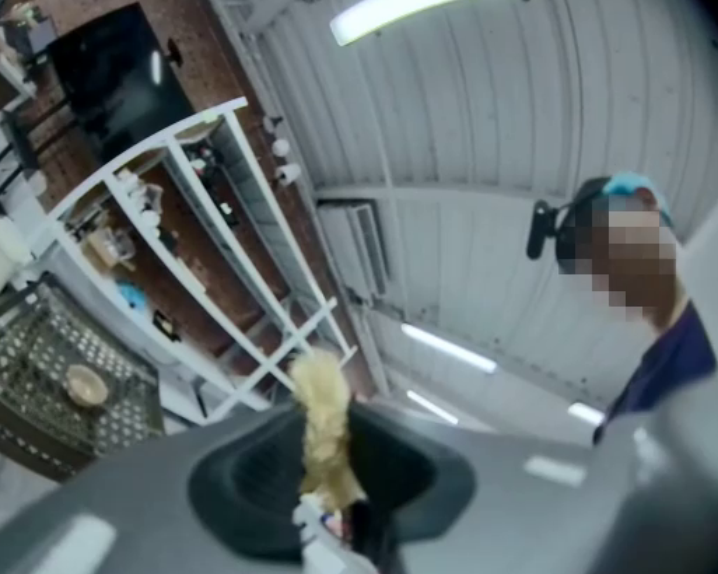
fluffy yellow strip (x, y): (324, 424)
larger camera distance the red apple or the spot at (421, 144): No red apple in view
